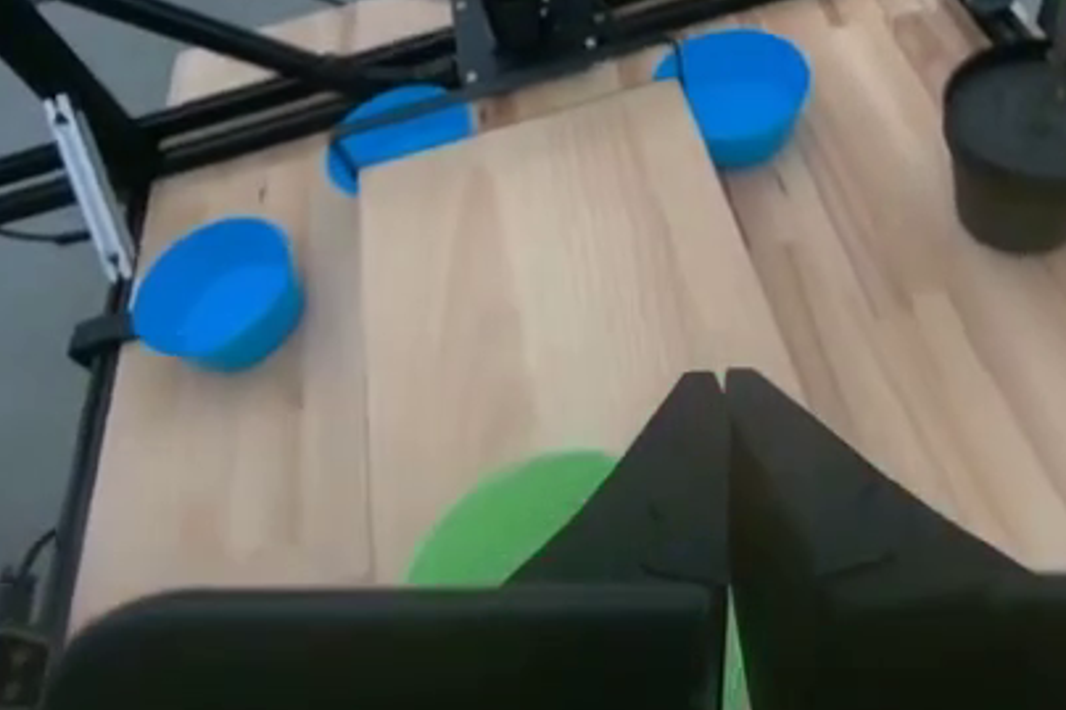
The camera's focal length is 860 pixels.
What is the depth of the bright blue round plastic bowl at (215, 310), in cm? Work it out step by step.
True size ≈ 11.7 cm
Edge pixels: (198, 365), (247, 217)
Size in the image = √((247 − 198)² + (365 − 217)²) = 156 px
Depth = focal length × true size ÷ size in the image = 860 × 11.7 ÷ 156 = 64.5 cm
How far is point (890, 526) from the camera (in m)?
0.066
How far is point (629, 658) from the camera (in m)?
0.035
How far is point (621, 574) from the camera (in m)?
0.058
